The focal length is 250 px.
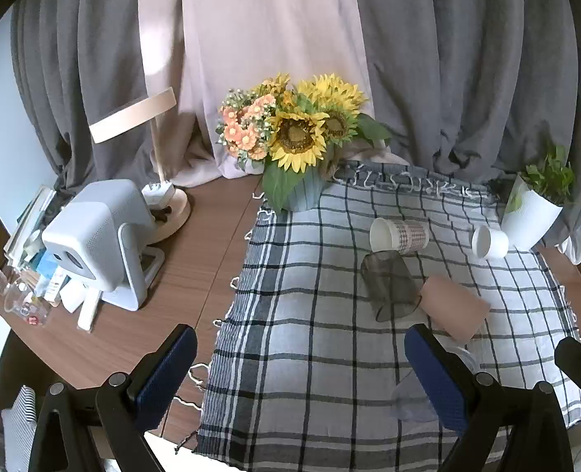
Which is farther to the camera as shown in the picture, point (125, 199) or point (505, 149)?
point (505, 149)

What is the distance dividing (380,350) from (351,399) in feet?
0.262

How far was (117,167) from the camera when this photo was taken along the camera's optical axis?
24.50 inches

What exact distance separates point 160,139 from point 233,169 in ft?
0.712

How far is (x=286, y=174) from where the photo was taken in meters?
0.379

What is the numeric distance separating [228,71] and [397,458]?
68.1 cm

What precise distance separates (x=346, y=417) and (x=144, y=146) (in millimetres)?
816

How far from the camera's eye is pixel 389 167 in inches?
22.56

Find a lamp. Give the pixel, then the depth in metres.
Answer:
(180, 214), 0.505 metres

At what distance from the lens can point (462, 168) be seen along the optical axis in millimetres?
516

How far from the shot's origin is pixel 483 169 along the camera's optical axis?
0.474 metres

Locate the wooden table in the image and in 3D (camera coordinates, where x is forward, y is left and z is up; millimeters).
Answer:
[205,254], at (456, 160, -34)

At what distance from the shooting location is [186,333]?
0.094m

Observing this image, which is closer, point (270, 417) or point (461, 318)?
point (270, 417)

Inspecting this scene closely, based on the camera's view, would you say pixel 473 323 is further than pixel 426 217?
No

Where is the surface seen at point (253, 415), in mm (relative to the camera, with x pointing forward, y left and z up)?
(248, 48, -215)

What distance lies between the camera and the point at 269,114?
32.5cm

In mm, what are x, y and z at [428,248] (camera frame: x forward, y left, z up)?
(435, -264, -20)

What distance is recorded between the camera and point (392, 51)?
0.383 m

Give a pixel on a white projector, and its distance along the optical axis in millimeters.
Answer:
[97,242], 268 millimeters
